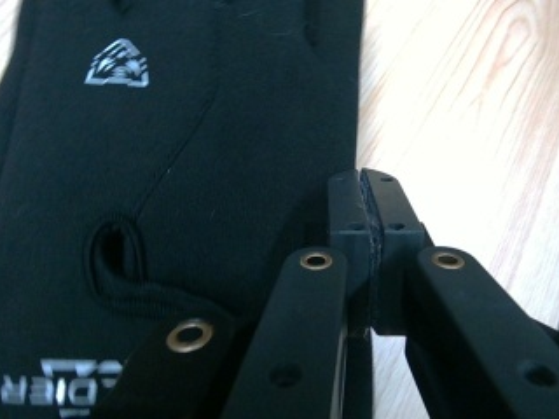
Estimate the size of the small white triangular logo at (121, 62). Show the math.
Actual span ≈ 1.5 cm
Edge pixels: (94, 61), (146, 63)
Span in the image = √((146 - 94)² + (63 - 61)²) = 52 px
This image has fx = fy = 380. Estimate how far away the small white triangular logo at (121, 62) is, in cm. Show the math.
Depth = focal length × actual span / span in the image = 380 × 1.5 / 52 = 11.0 cm
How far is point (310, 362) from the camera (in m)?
0.05
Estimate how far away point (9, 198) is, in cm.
9.6
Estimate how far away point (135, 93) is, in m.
0.11
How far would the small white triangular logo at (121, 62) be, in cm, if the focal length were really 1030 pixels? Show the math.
Depth = focal length × actual span / span in the image = 1030 × 1.5 / 52 = 29.7 cm
